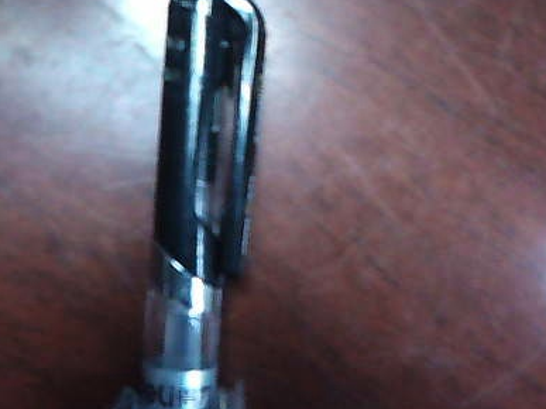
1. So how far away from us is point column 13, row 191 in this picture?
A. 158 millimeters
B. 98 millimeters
B.
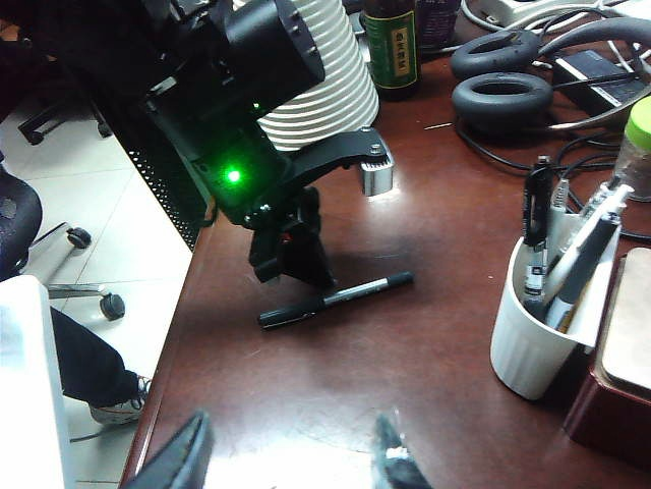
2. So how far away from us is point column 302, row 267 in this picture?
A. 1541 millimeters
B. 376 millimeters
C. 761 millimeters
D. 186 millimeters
B.
